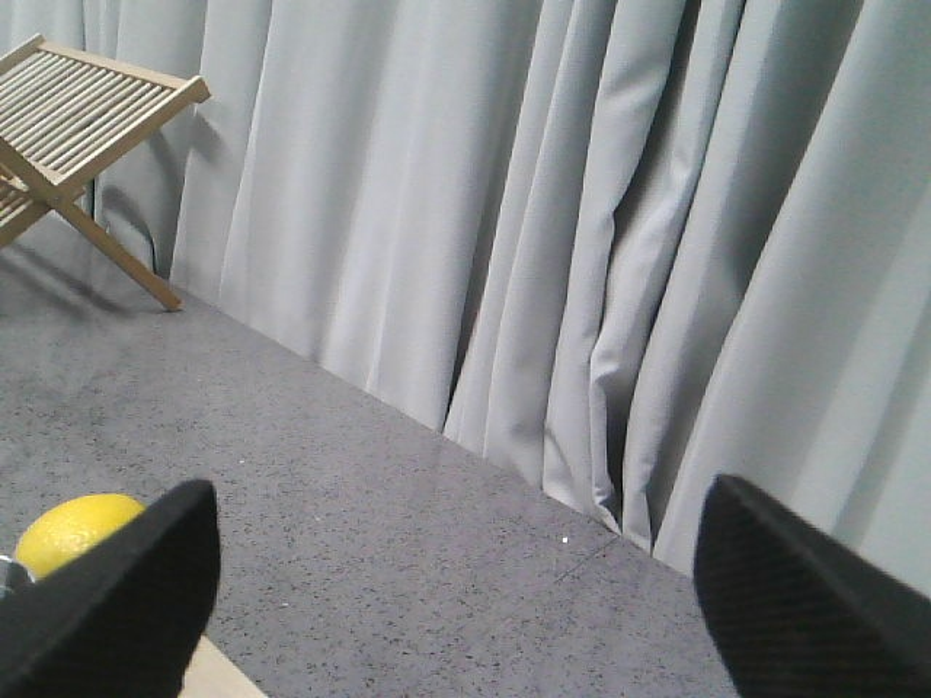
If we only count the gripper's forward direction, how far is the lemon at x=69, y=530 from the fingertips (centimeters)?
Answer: I'd say 19.0 centimeters.
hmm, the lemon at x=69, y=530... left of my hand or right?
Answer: Going by the photo, left.
